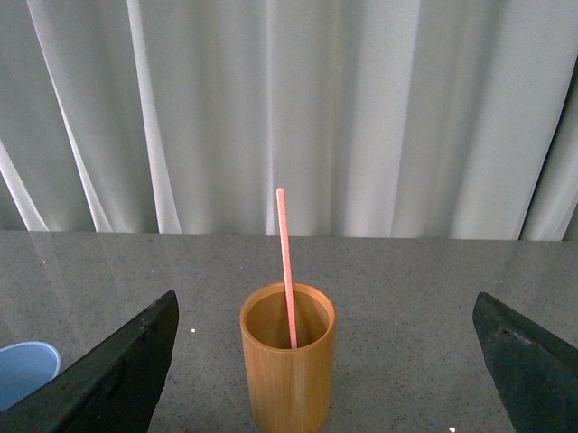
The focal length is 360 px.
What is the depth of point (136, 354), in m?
0.076
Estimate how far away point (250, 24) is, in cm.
50.2
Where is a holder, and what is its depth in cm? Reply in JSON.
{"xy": [287, 370], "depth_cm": 28.3}
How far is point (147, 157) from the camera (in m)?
0.627
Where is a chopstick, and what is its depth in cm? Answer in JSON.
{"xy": [286, 262], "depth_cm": 33.1}
